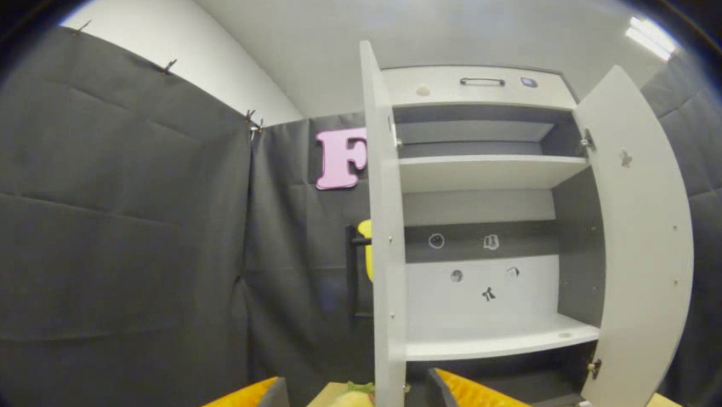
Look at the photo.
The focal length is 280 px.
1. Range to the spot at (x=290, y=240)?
~37.6 centimetres.
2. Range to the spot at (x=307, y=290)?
~35.7 centimetres.
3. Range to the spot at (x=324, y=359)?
~33.3 centimetres.
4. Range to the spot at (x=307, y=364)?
~33.4 centimetres.
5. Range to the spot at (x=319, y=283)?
~35.7 centimetres.
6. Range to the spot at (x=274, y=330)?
~34.8 centimetres.
